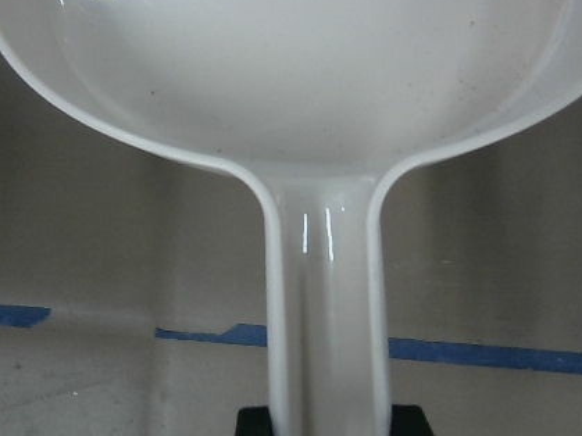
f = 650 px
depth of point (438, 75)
Approx. 234 mm
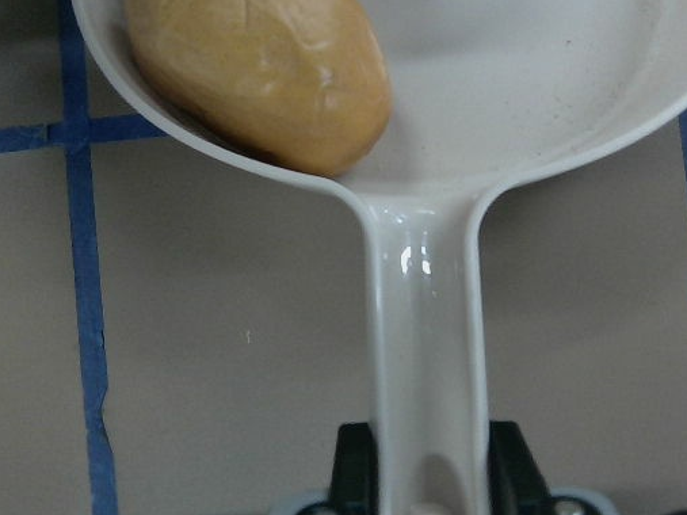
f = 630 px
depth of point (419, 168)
Approx. 214 mm
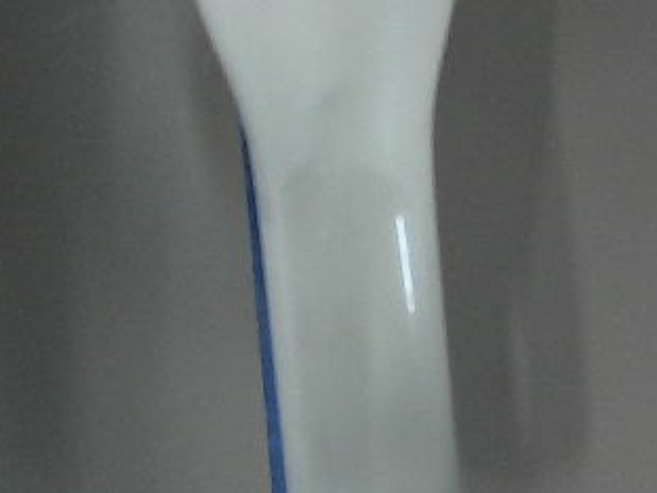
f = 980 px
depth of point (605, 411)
Approx. 217 mm
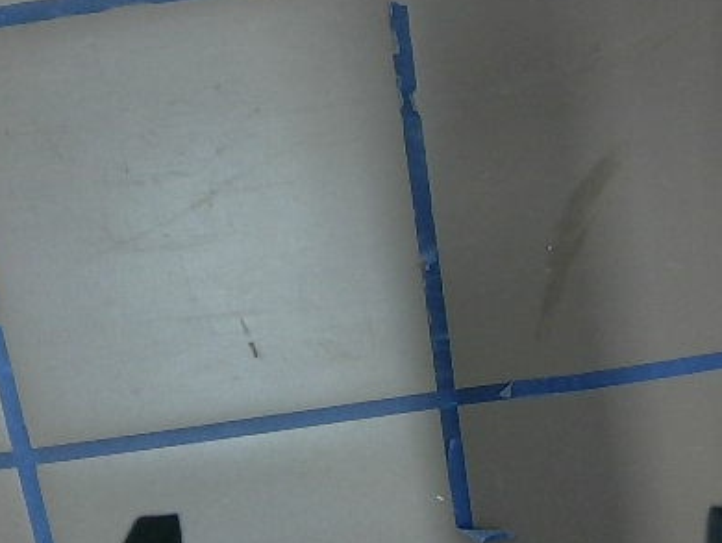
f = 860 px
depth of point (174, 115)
Approx. 440 mm
